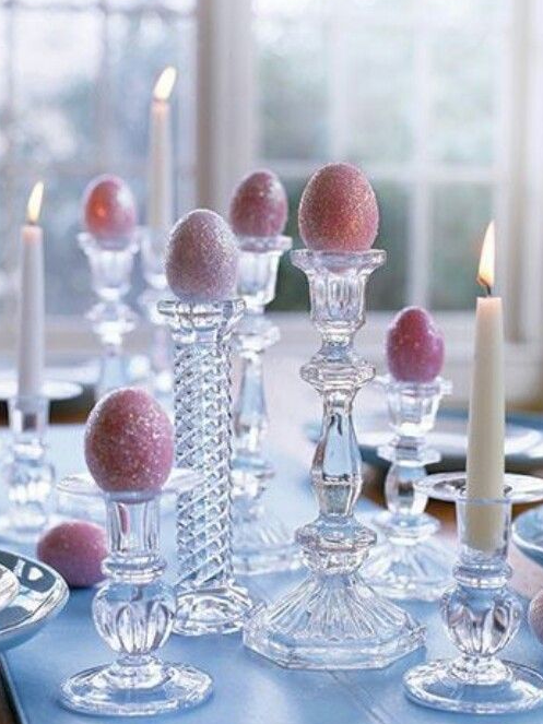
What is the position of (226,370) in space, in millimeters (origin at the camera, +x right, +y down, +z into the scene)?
(-31, 6, 1106)

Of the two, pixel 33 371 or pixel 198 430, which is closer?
pixel 198 430

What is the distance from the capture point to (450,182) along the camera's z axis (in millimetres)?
4111

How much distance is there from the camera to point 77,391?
73.0 inches

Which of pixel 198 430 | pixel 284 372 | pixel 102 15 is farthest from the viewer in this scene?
pixel 102 15

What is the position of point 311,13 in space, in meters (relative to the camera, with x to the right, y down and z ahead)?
(0.10, -0.88, 4.01)

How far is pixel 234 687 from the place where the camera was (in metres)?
0.96

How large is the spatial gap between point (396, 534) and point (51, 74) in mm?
2786

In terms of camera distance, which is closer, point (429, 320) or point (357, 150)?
point (429, 320)

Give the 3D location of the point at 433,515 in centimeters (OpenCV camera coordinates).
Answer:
(15, 15, 150)

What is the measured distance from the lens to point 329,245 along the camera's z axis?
3.29 ft

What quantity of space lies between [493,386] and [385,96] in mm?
3238

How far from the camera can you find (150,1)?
3.84m

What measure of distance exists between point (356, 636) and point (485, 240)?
270 mm

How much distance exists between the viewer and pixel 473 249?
4177 mm

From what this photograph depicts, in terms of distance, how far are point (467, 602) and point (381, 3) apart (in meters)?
3.30

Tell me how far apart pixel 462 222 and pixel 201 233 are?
314 cm

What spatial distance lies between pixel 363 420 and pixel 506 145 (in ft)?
7.96

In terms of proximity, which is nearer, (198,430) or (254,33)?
(198,430)

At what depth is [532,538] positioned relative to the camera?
4.11 ft

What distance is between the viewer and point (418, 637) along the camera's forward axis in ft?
3.45

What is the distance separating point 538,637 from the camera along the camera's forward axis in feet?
3.38

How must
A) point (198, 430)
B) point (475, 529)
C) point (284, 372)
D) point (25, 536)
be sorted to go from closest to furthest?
1. point (475, 529)
2. point (198, 430)
3. point (25, 536)
4. point (284, 372)
